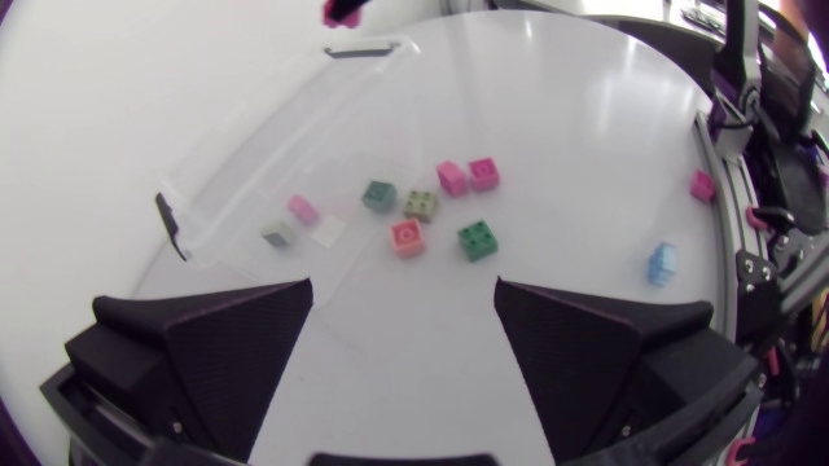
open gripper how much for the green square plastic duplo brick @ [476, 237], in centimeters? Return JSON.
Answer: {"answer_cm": 3.3}
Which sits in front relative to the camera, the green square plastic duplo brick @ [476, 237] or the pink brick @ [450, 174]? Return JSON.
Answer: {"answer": "green square plastic duplo brick"}
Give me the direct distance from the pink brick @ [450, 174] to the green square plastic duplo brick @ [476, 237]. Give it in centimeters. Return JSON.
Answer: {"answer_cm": 8.6}
